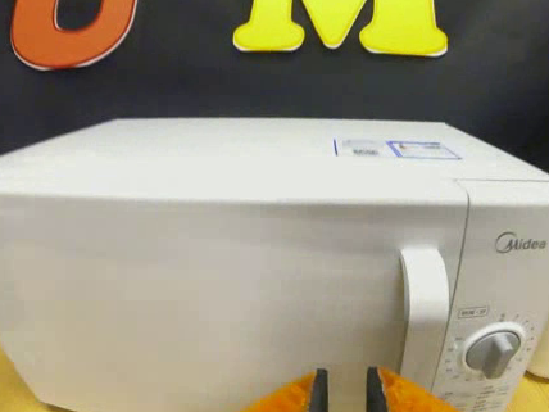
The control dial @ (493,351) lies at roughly 21.4cm from the camera.
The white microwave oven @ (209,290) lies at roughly 20.8cm from the camera.
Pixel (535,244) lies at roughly 19.0cm from the camera.
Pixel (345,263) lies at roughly 19.7cm from the camera.
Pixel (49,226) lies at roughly 20.3cm from the camera.
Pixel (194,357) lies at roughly 22.9cm from the camera.
